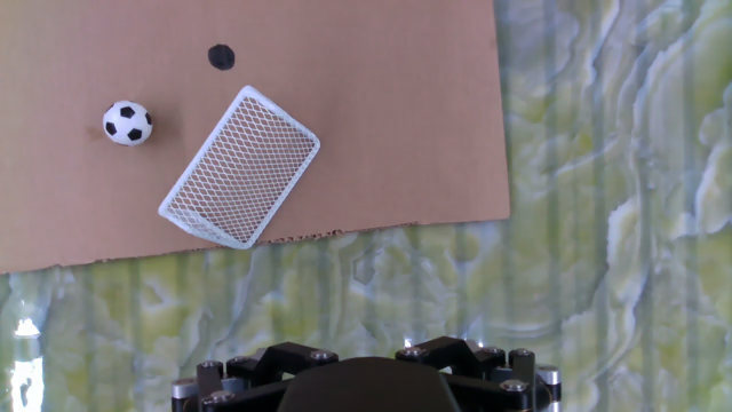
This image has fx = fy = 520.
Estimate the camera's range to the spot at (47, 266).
17.2 inches
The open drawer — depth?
I don't see any open drawer in this image.
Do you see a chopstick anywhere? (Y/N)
N
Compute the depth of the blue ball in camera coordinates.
I can't see the blue ball here.
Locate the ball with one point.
(127, 123)
